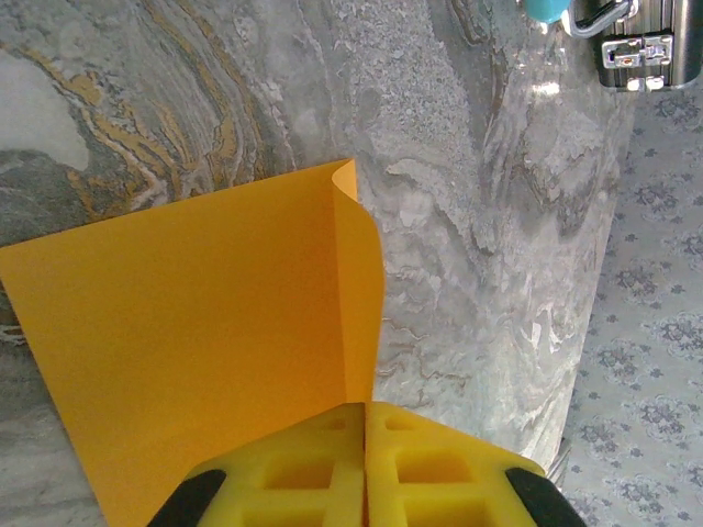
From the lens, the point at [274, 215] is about 5 inches away.
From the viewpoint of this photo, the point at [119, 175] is 3 inches away.
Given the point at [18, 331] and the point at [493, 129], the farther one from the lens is the point at [493, 129].
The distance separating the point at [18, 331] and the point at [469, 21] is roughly 7 inches.
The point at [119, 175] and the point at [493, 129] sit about 7 inches from each other.
